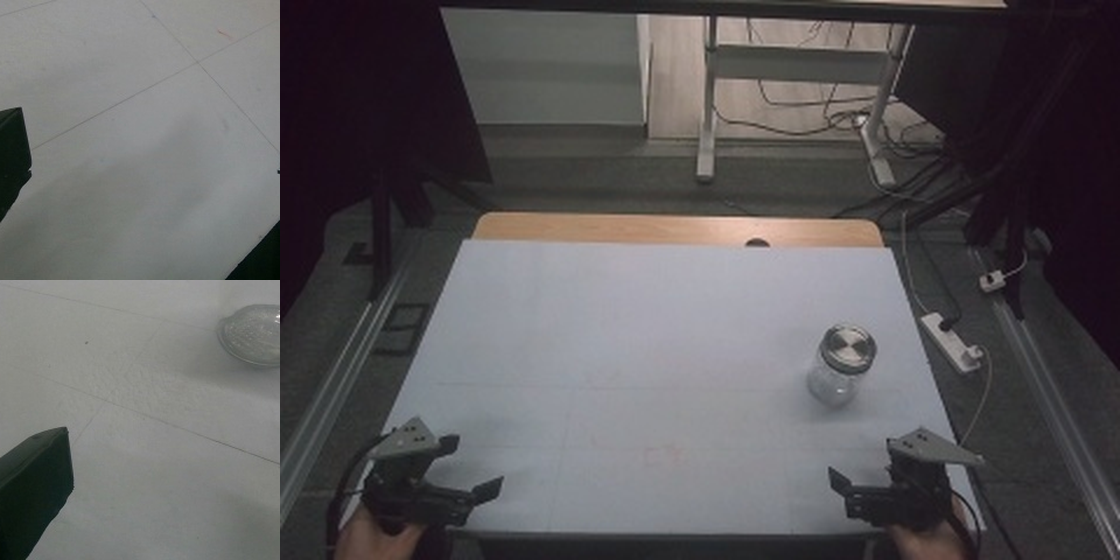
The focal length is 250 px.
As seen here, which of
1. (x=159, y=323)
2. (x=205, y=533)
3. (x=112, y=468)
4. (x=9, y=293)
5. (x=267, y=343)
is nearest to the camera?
(x=205, y=533)

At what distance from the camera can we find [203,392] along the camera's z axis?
0.171 m

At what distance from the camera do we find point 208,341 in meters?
0.196

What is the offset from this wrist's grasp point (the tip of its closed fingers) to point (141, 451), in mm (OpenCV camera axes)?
(-22, 13, 47)

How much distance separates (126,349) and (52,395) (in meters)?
0.068

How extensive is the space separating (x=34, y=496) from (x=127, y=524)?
0.255 feet

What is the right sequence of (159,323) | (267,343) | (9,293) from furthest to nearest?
(9,293), (159,323), (267,343)

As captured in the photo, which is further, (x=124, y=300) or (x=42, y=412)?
(x=124, y=300)

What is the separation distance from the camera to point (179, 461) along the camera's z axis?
0.489 feet

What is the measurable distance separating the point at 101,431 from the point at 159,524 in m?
0.071

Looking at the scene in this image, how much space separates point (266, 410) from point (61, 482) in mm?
129

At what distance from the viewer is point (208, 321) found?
208 mm

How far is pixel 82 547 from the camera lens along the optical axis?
0.136 meters

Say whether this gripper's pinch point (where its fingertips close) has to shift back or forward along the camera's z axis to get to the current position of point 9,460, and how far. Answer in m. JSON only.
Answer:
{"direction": "back", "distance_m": 0.040}

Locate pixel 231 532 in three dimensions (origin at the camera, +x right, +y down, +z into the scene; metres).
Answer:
(0.046, 0.057, 0.123)

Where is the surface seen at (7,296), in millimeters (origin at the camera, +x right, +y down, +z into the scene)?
(-139, -131, 288)

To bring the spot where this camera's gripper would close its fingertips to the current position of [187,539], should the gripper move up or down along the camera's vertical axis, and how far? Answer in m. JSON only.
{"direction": "down", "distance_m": 0.054}

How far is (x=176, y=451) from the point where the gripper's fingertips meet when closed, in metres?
0.044

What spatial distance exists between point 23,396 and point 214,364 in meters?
0.145

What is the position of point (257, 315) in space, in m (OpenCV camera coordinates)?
(0.097, -0.087, 0.199)

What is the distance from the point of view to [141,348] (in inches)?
8.12

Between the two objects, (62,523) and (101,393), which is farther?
(101,393)

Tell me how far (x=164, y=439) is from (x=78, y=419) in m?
0.063

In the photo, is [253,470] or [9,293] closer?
[253,470]

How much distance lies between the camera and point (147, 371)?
0.192 meters

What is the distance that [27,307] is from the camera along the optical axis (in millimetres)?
270

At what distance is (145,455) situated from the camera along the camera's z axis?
0.156m
